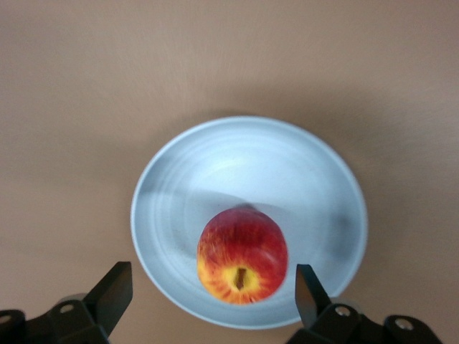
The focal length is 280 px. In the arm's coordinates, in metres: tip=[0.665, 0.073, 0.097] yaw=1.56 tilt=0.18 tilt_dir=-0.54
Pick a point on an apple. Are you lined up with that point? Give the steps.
Apple: pixel (242, 254)
Where the gripper would land: (221, 250)
Gap right in the image ~ 0.015 m
Gap up in the image ~ -0.002 m
Image right, in the arm's axes = (cos(yaw), sin(yaw)) = (cos(1.56), sin(1.56)) = (0.011, 1.000)
Image up, in the arm's axes = (-sin(yaw), cos(yaw)) = (-1.000, 0.011)
Move = gap right * image right + gap up * image up = 0.015 * (0.011, 1.000) + (-0.002) * (-1.000, 0.011) = (0.002, 0.015) m
Target = tip + move = (0.665, 0.073) + (0.002, 0.015) = (0.667, 0.088) m
Length of the move = sqrt(0.002**2 + 0.015**2) = 0.015 m
Lined up (within 0.02 m)? 0.015 < 0.02, so yes
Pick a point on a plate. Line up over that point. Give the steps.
Plate: pixel (263, 163)
Where the gripper would land: (221, 250)
Gap right in the image ~ 0.030 m
Gap up in the image ~ 0.052 m
Image right, in the arm's axes = (cos(yaw), sin(yaw)) = (cos(1.56), sin(1.56)) = (0.011, 1.000)
Image up, in the arm's axes = (-sin(yaw), cos(yaw)) = (-1.000, 0.011)
Move = gap right * image right + gap up * image up = 0.030 * (0.011, 1.000) + 0.052 * (-1.000, 0.011) = (-0.052, 0.031) m
Target = tip + move = (0.665, 0.073) + (-0.052, 0.031) = (0.613, 0.104) m
Length of the move = sqrt((-0.052)**2 + 0.031**2) = 0.061 m
Already lined up (within 0.02 m)? 0.061 >= 0.02, so no
